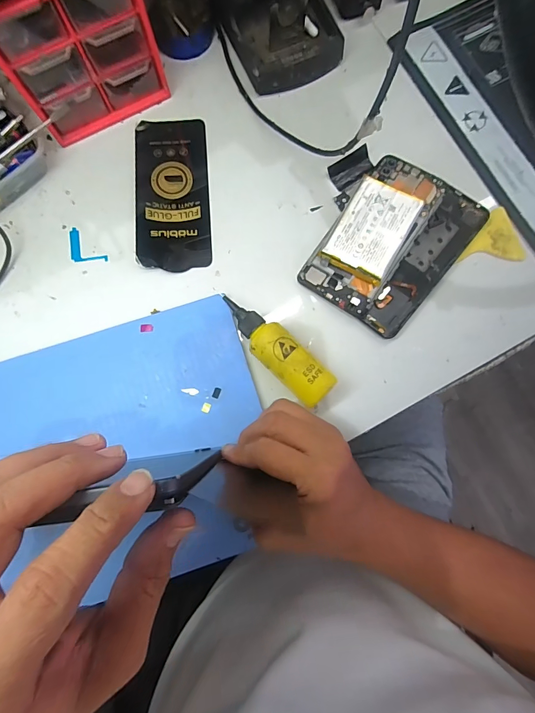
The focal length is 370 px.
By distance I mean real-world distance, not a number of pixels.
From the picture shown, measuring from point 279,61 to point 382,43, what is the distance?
0.12 metres

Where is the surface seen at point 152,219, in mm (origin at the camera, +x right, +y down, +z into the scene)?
(-111, -132, 356)

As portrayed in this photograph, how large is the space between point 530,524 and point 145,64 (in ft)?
4.37

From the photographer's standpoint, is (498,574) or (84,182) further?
(84,182)

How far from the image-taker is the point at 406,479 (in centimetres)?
49.7

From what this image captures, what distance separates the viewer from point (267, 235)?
0.36 metres

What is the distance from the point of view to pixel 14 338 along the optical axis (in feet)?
1.13

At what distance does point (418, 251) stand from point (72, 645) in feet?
1.22

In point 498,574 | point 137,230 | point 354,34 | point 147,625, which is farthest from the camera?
point 354,34

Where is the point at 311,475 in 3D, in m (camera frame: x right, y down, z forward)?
(0.029, 0.079, 0.245)

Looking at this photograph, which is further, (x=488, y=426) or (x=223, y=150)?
(x=488, y=426)

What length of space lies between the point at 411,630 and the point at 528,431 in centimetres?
102.1

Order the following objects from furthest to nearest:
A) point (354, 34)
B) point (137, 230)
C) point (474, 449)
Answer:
point (474, 449) → point (354, 34) → point (137, 230)

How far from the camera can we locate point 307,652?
0.853 feet

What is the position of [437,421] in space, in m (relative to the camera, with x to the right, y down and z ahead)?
(0.254, 0.097, 0.551)

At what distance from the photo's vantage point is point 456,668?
26.6cm

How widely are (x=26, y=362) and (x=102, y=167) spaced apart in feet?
0.67

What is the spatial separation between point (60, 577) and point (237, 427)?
0.21 m

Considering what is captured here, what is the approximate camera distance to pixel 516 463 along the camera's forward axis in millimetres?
1069

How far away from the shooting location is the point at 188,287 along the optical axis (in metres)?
0.35

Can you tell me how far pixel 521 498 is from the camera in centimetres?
105.5

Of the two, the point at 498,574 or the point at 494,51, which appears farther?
the point at 494,51

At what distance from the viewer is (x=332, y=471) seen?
0.25 m
